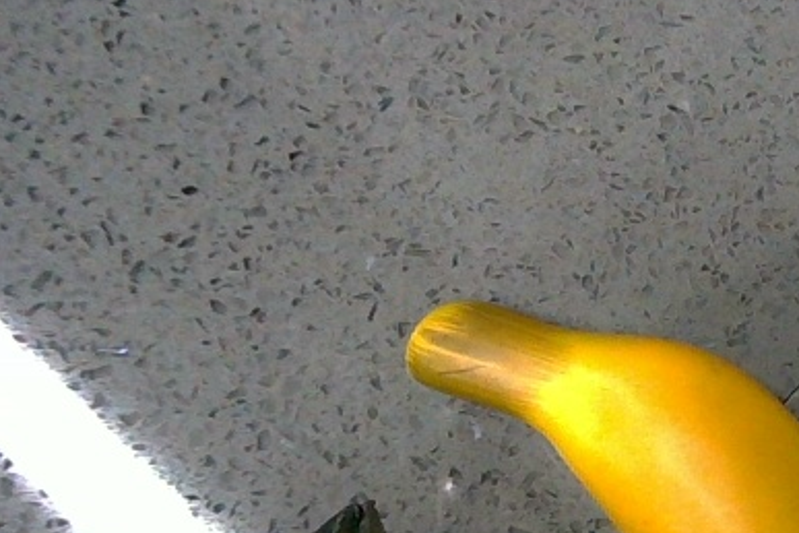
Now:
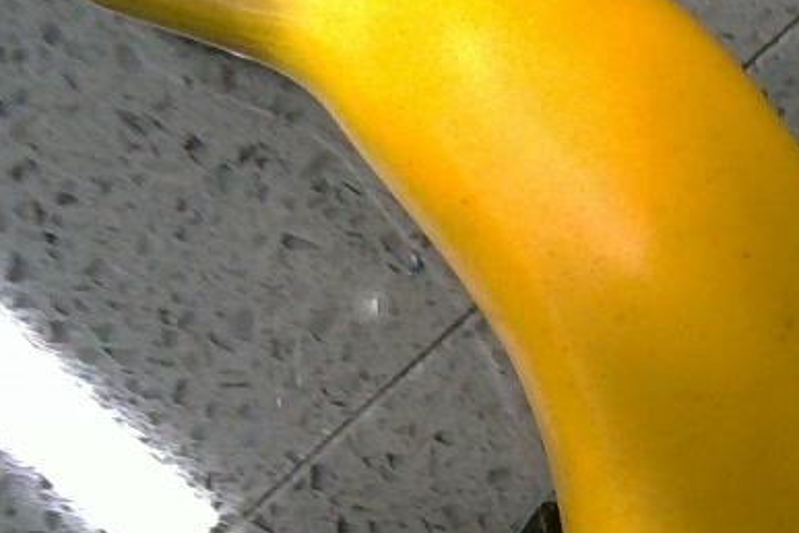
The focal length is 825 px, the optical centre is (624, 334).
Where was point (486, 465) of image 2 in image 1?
out of view
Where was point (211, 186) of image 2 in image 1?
[465, 499]
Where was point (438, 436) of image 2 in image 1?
out of view
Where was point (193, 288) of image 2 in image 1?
out of view
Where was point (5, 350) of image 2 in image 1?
out of view
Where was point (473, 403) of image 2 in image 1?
out of view
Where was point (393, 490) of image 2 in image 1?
out of view
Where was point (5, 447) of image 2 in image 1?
out of view
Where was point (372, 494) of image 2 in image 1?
out of view
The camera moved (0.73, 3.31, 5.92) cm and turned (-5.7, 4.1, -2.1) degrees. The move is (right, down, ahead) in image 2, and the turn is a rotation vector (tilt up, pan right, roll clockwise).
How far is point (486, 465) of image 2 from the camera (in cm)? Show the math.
In image 1: out of view, so can't triangulate
Estimated depth ≈ 10.8 cm
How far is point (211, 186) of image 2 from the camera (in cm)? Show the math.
In image 1: (465, 499)
Lens distortion: small
With the camera's turn undone = (465, 499) rotated by (5.7, -4.1, 2.1) degrees = (401, 410)
Parallax in y = 410 - 186 = 224 px
Pixels from centre = 410 - 334 = 76 px
Depth = (focal length · move down - pixels from centre · move ahead) / parallax = (825 · 3.31 - 76 · 5.92) / 224 = (2730.75 - 449.92) / 224 = 2280.83 / 224 = 10.2 cm
